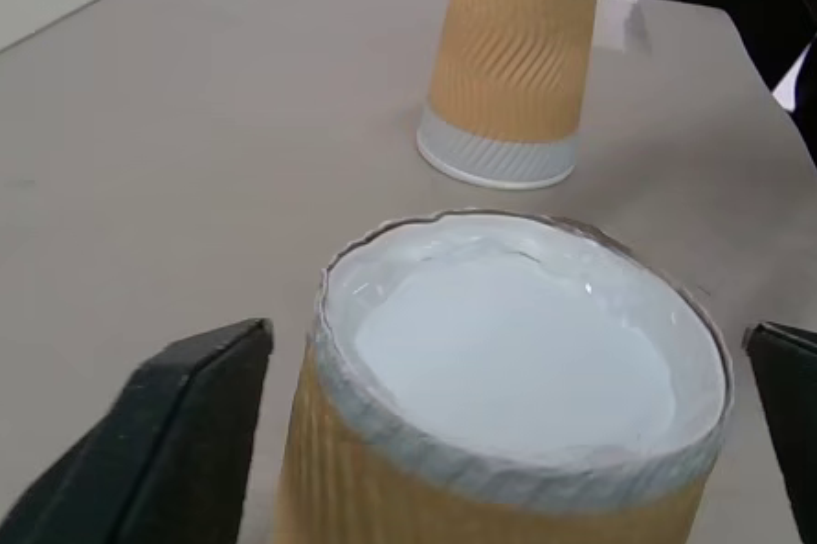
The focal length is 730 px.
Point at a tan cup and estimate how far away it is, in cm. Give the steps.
Position in the image: (502, 114)
Edges: (439, 44), (585, 73)
Size in the image = sqrt((585 - 439)^2 + (73 - 44)^2) = 149 px
True size ≈ 5.8 cm
Distance from the camera = focal length * true size / size in the image = 730 * 5.8 / 149 = 28.4 cm
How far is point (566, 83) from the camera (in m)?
0.28
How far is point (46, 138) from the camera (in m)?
0.28
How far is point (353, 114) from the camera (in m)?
0.33
